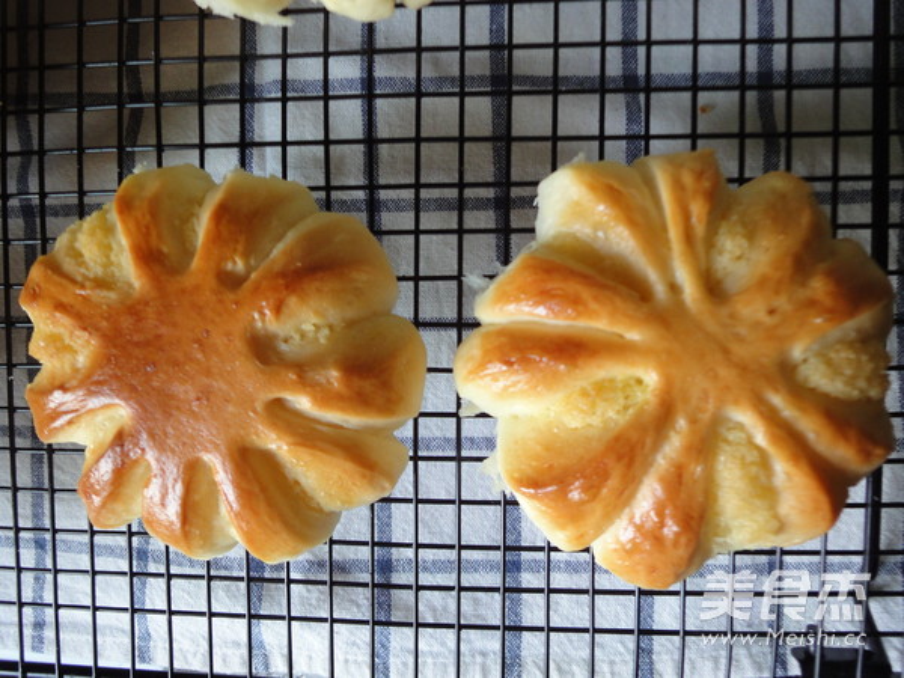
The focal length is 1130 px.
A grasp on the baked pastry located at 681,365 requires a jaw opening of about 10 centimeters.
The baked pastry located at 681,365 lies at roughly 26 centimeters from the camera.
